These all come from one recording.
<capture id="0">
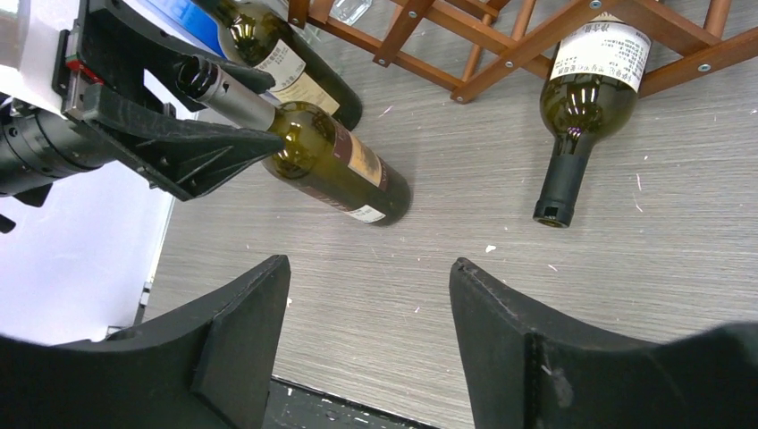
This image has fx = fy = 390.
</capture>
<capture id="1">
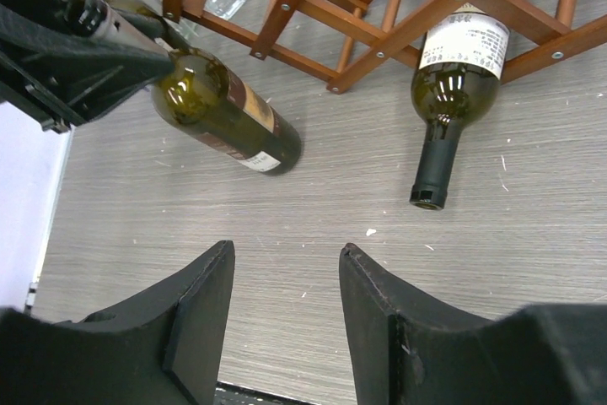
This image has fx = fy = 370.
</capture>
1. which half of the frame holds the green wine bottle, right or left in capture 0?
right
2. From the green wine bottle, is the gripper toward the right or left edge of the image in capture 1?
right
